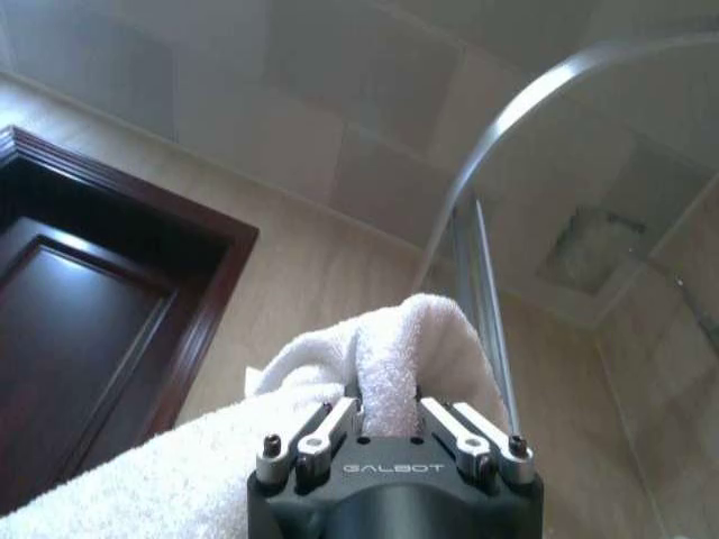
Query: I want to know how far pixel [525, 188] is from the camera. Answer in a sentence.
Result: Measured from the camera, pixel [525, 188] is 130.4 centimeters away.
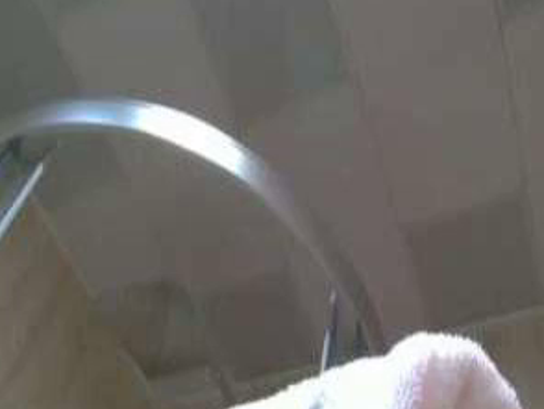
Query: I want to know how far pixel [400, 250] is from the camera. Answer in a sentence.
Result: Measured from the camera, pixel [400, 250] is 150.2 centimeters away.
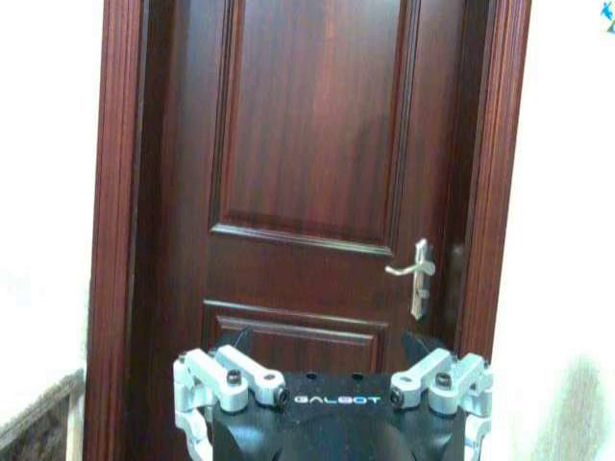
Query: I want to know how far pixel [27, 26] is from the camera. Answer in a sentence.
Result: Measured from the camera, pixel [27, 26] is 61.4 centimeters away.
